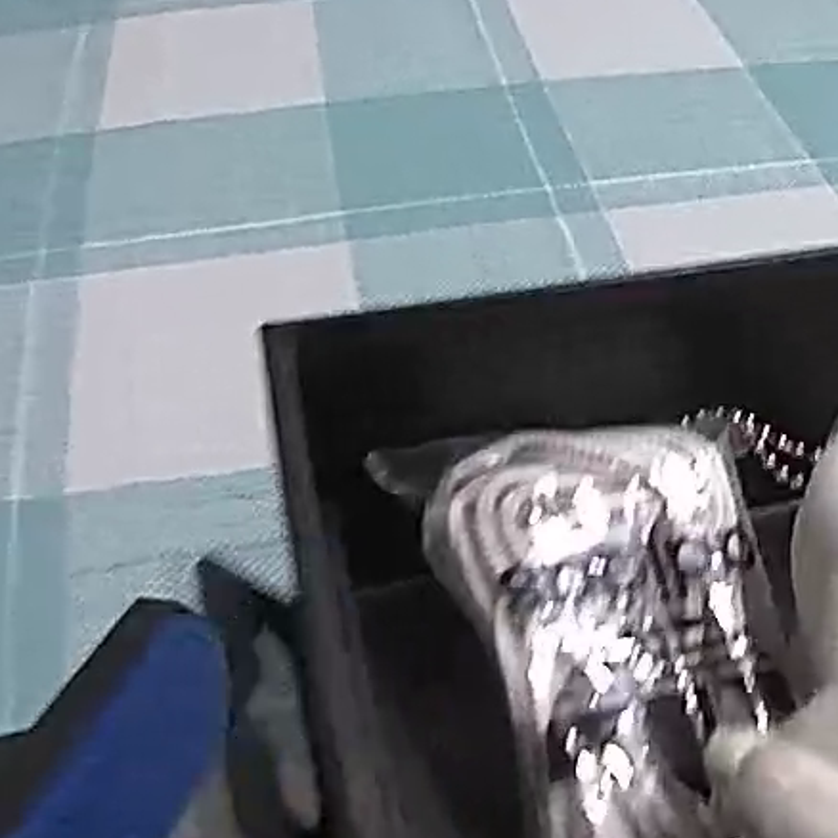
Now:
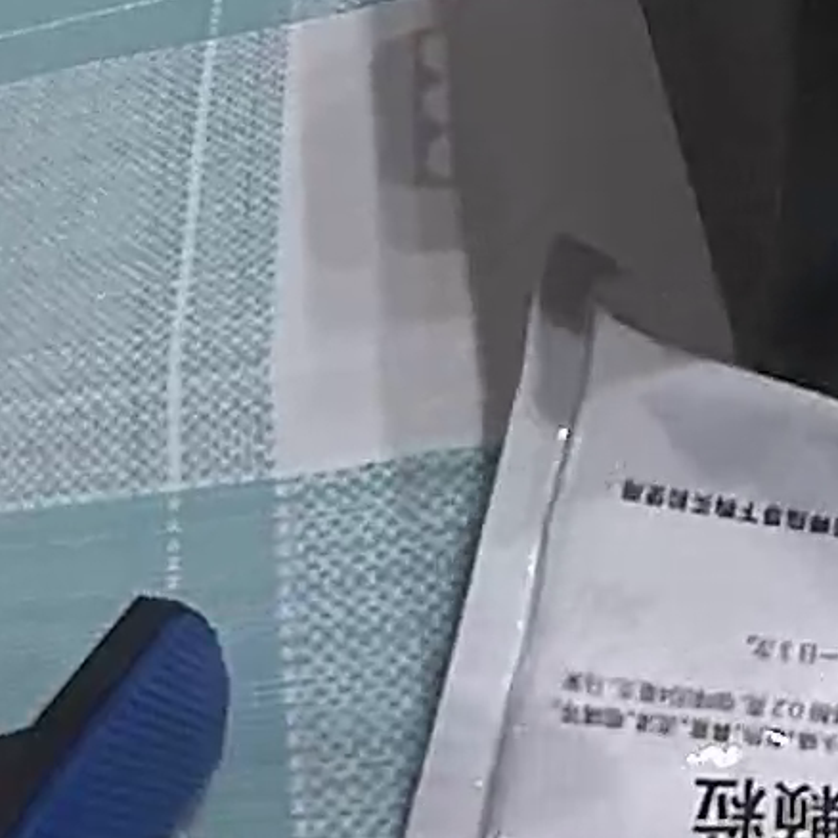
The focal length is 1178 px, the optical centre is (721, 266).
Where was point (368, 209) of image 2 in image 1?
out of view
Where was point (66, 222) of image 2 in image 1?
out of view
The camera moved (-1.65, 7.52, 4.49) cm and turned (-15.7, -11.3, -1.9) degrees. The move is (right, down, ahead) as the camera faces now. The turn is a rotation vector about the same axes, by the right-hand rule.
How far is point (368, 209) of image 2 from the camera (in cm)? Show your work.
Same point in image 1: out of view, so can't triangulate
Depth ~ 14.8 cm
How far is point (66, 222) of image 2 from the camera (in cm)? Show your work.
Same point in image 1: out of view, so can't triangulate
Depth ~ 14.6 cm
